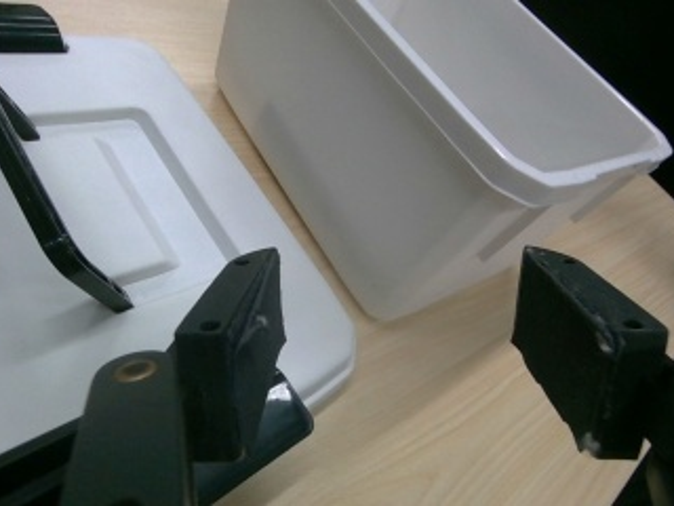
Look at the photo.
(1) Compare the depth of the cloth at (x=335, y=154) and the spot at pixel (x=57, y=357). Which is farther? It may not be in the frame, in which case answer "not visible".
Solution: not visible
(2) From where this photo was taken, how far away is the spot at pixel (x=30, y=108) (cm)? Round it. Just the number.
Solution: 22
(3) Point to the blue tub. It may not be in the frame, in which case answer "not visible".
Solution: not visible
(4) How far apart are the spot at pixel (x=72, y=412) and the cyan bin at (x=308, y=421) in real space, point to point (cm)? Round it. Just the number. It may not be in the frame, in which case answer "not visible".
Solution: not visible
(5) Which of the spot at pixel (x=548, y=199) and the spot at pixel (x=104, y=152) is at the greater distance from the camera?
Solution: spot at pixel (x=104, y=152)
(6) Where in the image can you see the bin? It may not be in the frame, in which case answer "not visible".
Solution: (x=415, y=159)
